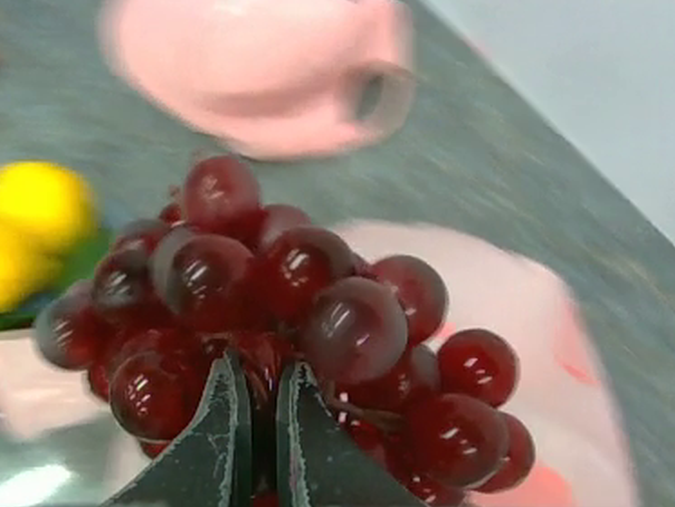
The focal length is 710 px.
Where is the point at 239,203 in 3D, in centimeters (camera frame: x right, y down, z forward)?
(-2.3, -1.2, 16.6)

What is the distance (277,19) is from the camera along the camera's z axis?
589mm

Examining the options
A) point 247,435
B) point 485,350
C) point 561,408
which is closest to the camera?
point 247,435

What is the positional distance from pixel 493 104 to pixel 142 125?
33.7 centimetres

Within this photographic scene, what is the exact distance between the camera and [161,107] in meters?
0.653

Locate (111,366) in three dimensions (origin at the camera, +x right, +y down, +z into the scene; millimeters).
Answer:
(-52, 26, 158)

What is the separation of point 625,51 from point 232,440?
599mm

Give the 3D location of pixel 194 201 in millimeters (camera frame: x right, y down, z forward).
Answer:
(-34, -12, 166)

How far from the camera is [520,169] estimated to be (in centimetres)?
67.8

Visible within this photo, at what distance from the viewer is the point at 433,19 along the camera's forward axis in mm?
746

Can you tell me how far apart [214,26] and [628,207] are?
409 mm

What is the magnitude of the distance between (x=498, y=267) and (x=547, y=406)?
96 mm

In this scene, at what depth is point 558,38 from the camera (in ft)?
2.139

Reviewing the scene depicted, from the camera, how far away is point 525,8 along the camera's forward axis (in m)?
0.663

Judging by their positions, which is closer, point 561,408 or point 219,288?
point 219,288

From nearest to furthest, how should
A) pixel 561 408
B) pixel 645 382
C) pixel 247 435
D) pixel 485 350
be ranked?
pixel 247 435 < pixel 485 350 < pixel 561 408 < pixel 645 382

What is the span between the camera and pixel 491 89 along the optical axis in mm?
716

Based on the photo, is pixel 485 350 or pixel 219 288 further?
pixel 485 350

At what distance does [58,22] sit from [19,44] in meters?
0.045

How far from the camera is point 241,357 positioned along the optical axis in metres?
0.140

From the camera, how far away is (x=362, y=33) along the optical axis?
63.4 cm

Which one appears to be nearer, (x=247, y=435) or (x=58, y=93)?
(x=247, y=435)

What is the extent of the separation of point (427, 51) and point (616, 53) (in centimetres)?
18.4
